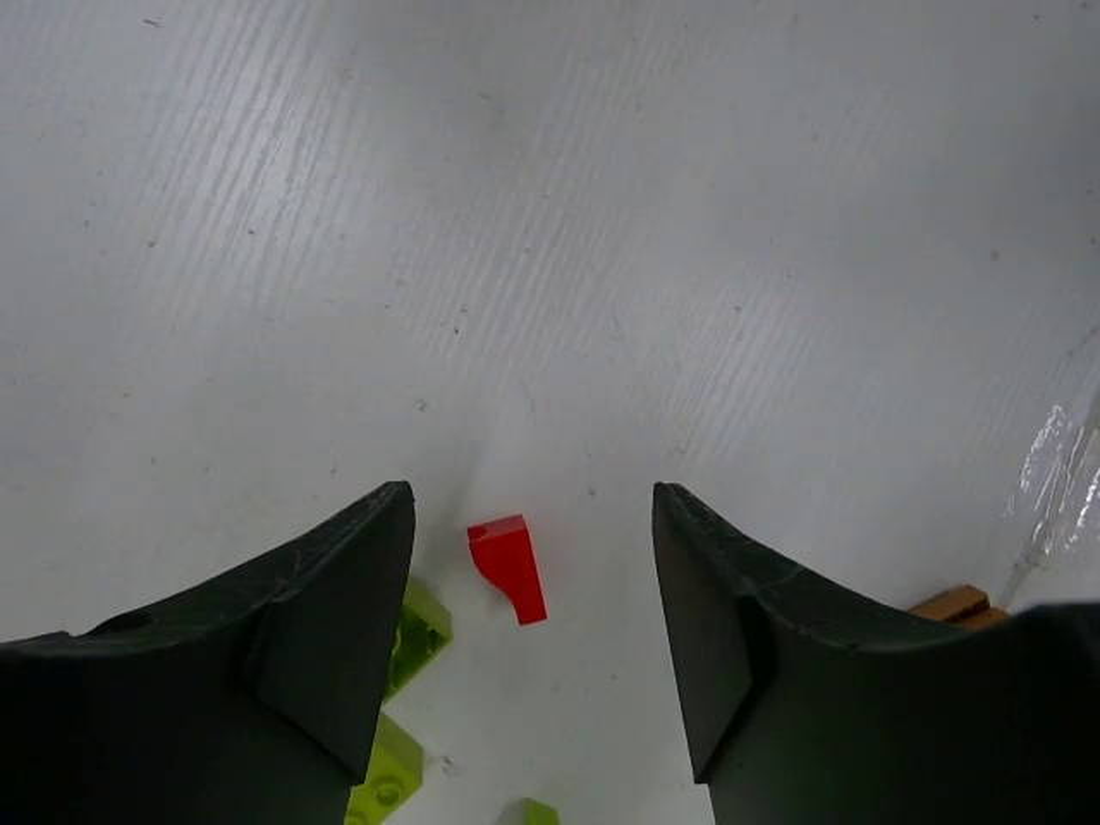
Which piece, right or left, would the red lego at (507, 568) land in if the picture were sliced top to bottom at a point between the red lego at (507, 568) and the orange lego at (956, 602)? left
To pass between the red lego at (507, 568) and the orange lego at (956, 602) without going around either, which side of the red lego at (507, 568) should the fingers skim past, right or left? right
